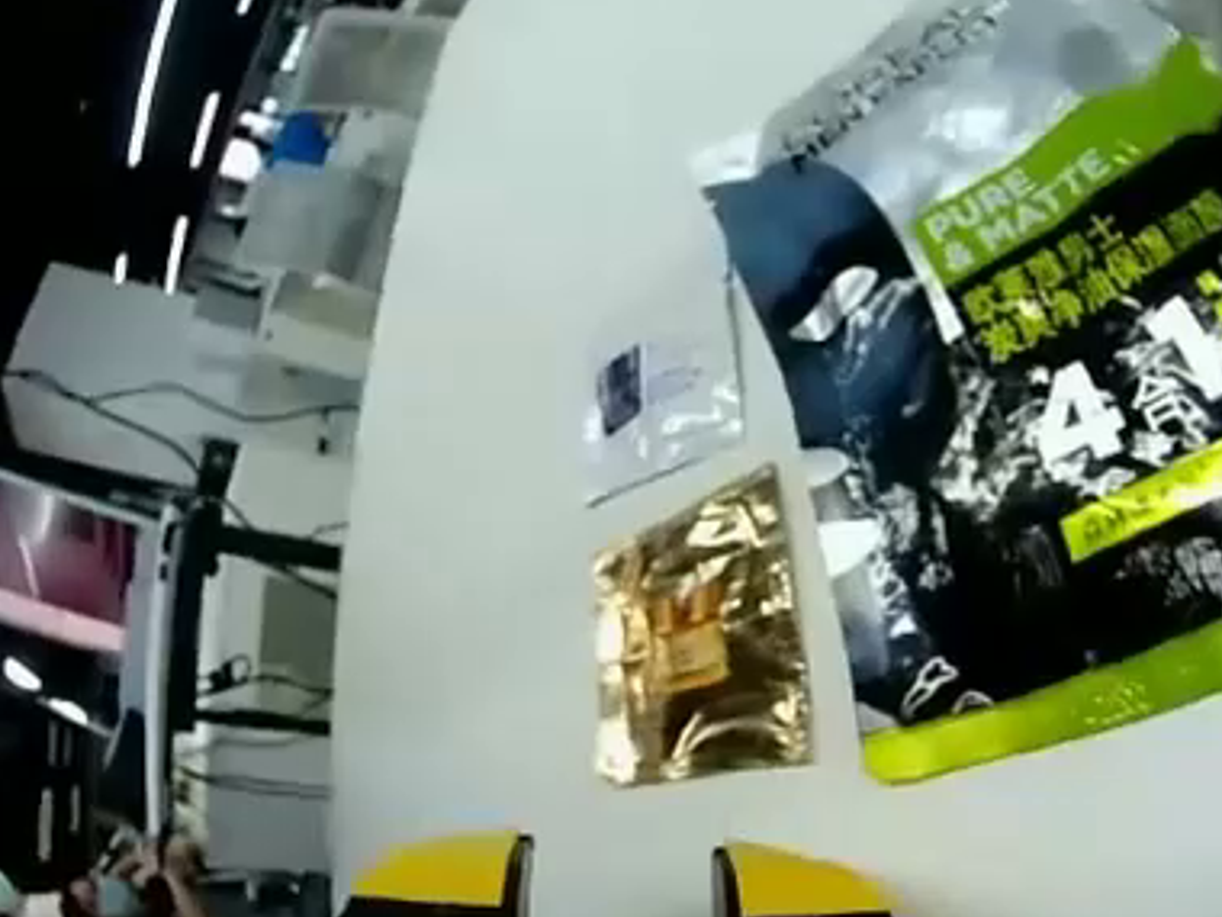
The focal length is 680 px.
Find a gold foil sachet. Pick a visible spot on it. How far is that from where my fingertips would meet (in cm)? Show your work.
Where the fingertips would meet: pixel (657, 808), depth ≈ 12.8 cm
Gold foil sachet: pixel (702, 625), depth ≈ 15.2 cm
Ahead = object depth − fingertip depth = 15.2 − 12.8 = 2.4 cm
Right of the fingertips ≈ 1.2 cm
Down from the fingertips ≈ -3.4 cm
Total distance = √(ahead² + right² + down²) = √(2.4² + 1.2² + (-3.4)²) = 4.3 cm
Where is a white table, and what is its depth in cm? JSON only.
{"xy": [590, 111], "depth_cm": 26.5}
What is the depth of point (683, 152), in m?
0.196
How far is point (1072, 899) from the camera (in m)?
0.073
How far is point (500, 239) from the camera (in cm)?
32.0
